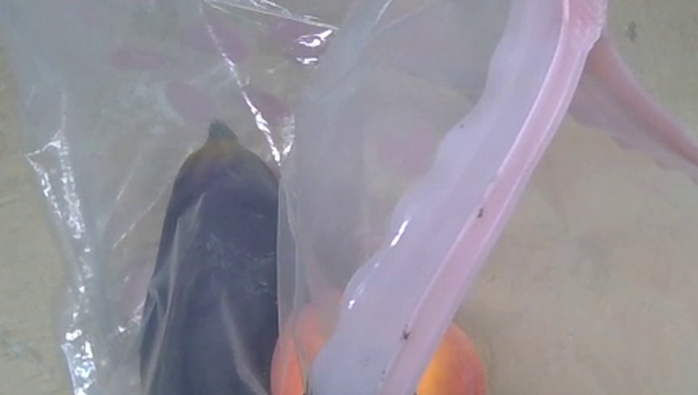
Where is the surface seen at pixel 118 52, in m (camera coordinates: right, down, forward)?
(-0.125, -0.079, 0.383)

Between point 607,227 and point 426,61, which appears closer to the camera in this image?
point 607,227

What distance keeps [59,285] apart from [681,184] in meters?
0.325

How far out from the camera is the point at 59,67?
389 mm

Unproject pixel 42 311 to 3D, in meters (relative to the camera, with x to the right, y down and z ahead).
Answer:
(-0.160, 0.061, 0.360)

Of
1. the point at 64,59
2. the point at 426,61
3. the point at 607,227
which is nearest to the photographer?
the point at 607,227

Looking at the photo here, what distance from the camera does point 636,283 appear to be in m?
0.314

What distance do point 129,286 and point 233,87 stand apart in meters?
0.118

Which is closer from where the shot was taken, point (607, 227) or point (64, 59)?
point (607, 227)

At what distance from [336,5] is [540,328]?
20.2 cm

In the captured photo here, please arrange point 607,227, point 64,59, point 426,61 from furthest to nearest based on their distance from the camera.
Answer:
point 64,59 → point 426,61 → point 607,227

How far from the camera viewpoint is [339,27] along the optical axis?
368 millimetres

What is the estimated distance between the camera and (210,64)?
1.224 feet

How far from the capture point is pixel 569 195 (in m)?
0.329

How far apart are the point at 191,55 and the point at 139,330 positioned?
150 millimetres

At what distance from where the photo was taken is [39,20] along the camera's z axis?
0.399 metres

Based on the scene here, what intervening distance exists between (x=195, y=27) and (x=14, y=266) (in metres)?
0.161

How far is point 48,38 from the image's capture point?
39.5cm

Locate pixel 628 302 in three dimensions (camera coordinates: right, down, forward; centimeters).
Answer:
(13.7, 5.1, 31.3)

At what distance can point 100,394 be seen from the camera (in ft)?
1.132

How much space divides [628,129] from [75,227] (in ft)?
0.964

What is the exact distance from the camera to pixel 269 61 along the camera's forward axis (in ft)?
1.211
